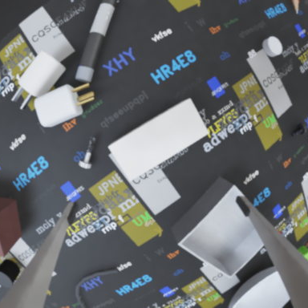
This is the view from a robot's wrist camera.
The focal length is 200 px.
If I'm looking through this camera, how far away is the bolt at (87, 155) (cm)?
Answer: I'd estimate 17.4 centimetres.
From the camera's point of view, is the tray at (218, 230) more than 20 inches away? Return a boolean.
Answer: false
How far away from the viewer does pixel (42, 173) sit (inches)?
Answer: Its depth is about 7.0 inches.
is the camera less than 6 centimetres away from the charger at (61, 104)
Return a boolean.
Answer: false
